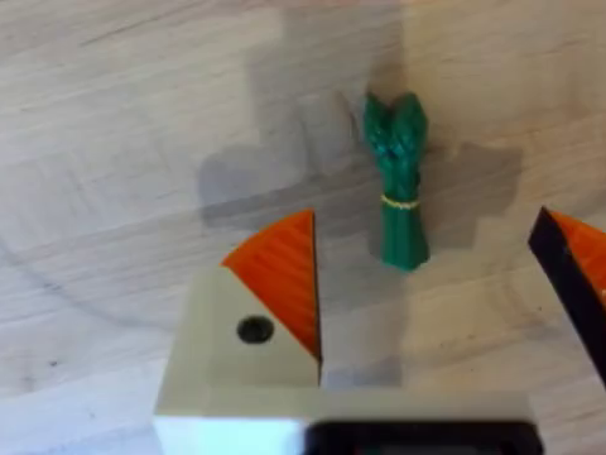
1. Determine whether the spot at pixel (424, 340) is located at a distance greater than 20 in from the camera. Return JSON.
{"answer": false}
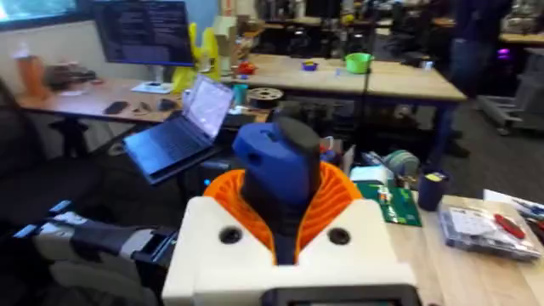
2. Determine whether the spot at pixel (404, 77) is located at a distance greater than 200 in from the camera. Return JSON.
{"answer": false}
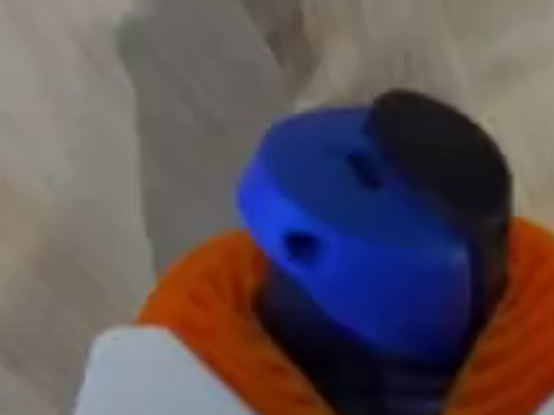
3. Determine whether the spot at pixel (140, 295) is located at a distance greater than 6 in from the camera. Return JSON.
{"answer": true}
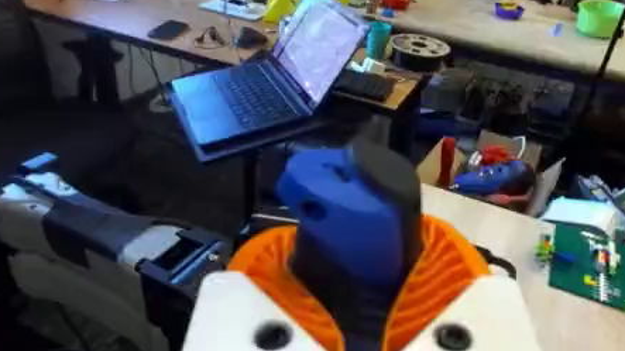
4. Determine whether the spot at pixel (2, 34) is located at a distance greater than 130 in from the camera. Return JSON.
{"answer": false}
